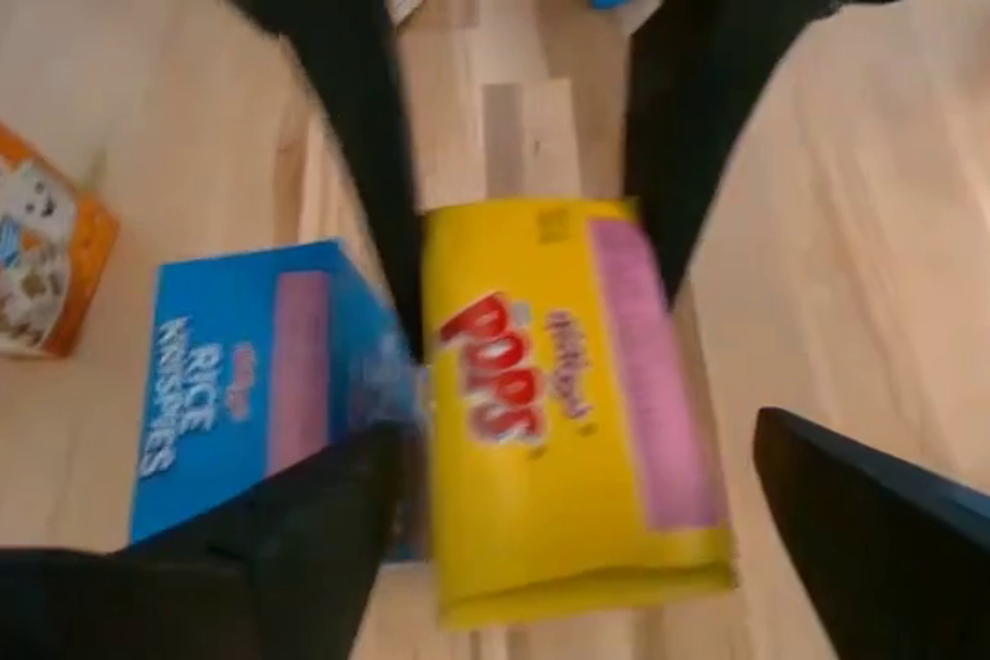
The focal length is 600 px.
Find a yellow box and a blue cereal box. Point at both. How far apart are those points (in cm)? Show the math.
Yellow box: pixel (581, 506), depth ≈ 8.8 cm
Blue cereal box: pixel (280, 370), depth ≈ 12.5 cm
Offset in the image plane ≈ 6.2 cm
Depth offset = 12.5 - 8.8 = 3.7 cm
Total distance = √(offset in the image plane² + depth offset²) = √(6.2² + 3.7²) = 7.2 cm
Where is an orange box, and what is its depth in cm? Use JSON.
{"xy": [22, 232], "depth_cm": 23.2}
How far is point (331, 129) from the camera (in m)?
0.100
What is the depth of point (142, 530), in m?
0.114
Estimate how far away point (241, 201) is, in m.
0.285
